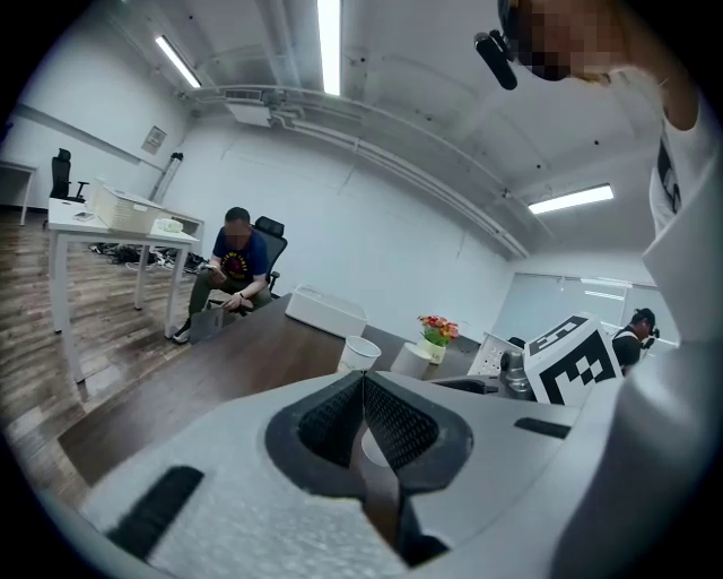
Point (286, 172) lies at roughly 247.9 cm from the camera.
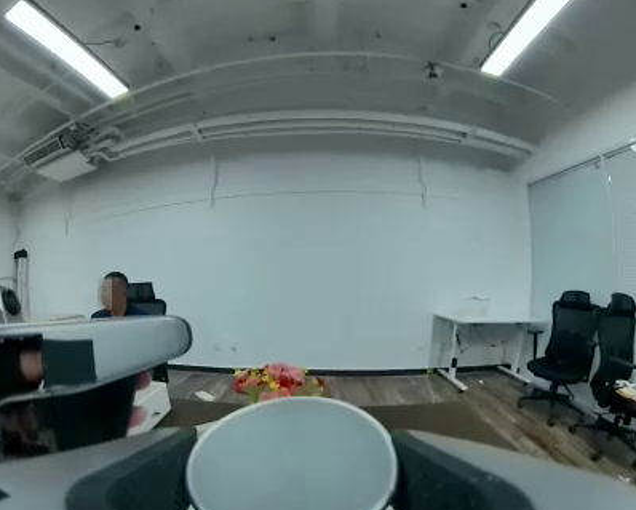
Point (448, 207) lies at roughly 278.5 cm from the camera.
